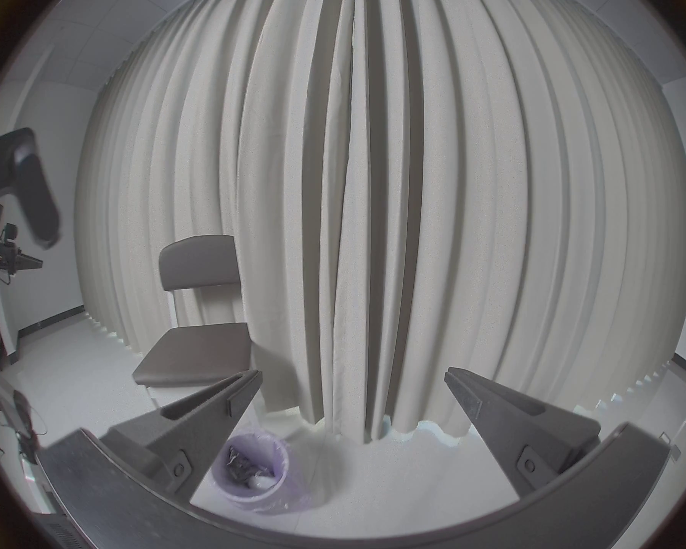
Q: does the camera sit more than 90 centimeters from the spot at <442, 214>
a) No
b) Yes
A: a) No
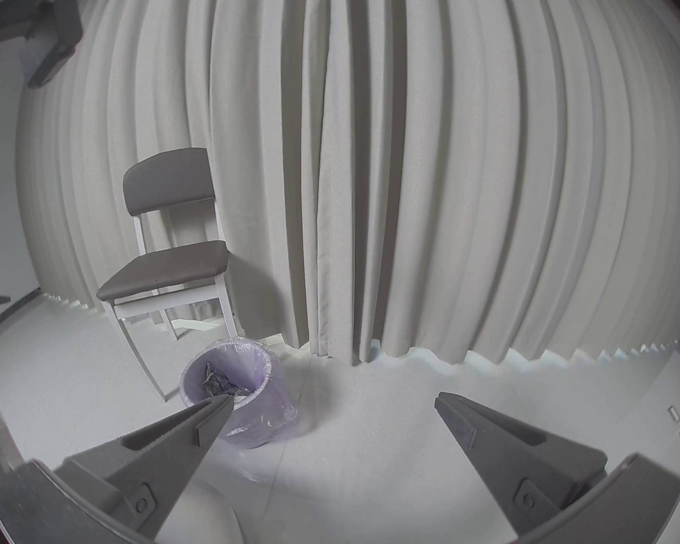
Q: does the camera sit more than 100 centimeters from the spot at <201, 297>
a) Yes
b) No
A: b) No
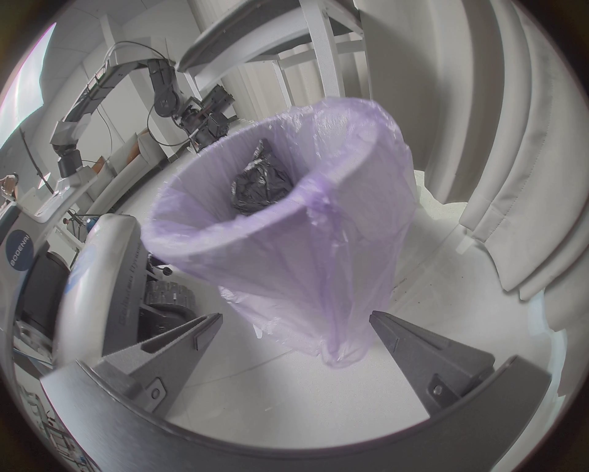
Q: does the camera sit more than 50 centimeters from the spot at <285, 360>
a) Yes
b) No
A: b) No
